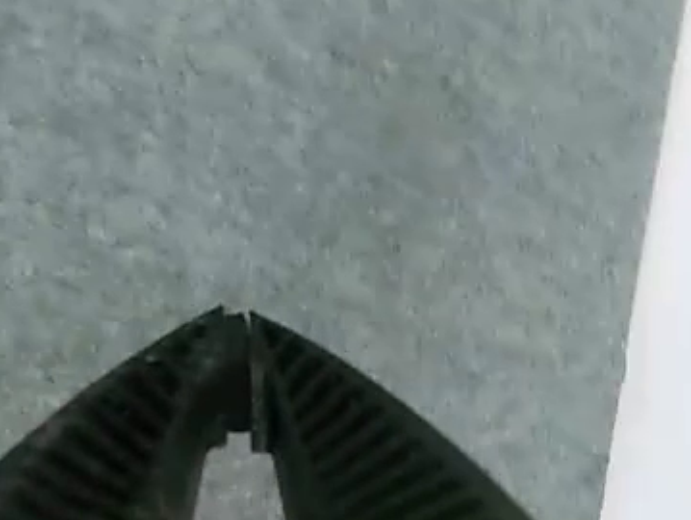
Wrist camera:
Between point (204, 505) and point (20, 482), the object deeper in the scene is point (204, 505).
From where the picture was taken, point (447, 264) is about 37.7 centimetres away.
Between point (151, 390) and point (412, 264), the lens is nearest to point (151, 390).
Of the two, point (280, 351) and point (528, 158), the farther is point (528, 158).
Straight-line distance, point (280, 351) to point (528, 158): 29.6 centimetres.
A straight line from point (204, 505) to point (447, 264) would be 14.0 centimetres long.
